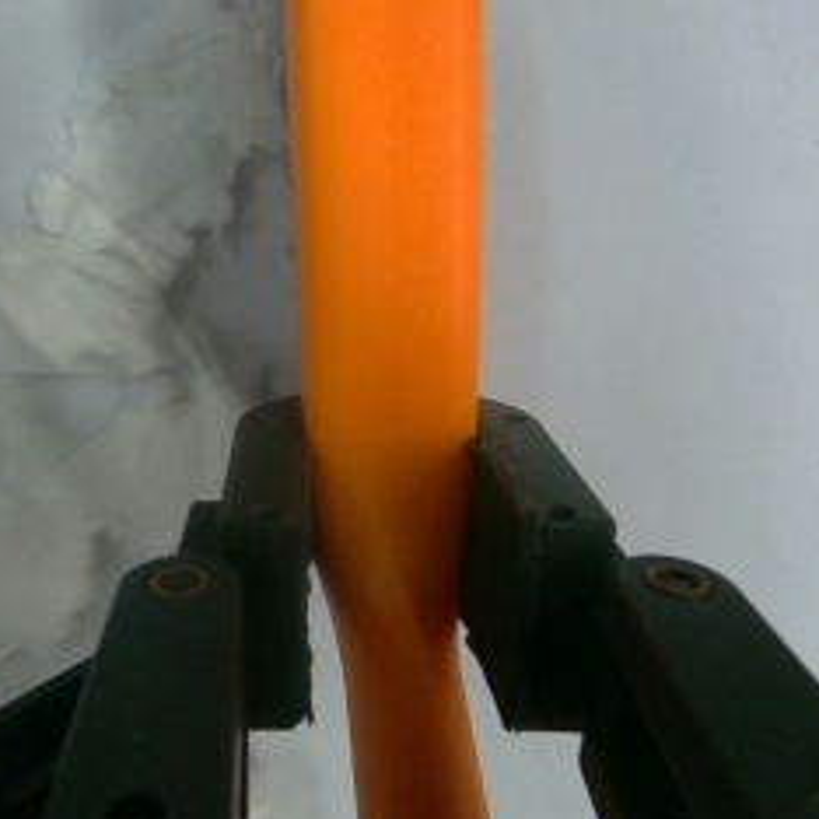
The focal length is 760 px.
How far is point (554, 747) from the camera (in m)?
0.183
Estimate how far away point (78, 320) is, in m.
0.147
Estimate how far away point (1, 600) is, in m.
0.145
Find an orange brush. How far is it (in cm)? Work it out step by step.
Location: (390, 264)
Opposite edges: (306, 421), (478, 418)
Size in pixels = sqrt((478 - 306)^2 + (421 - 418)^2) = 172 px
True size ≈ 2.1 cm
Depth = focal length * true size / size in pixels = 760 * 2.1 / 172 = 9.3 cm
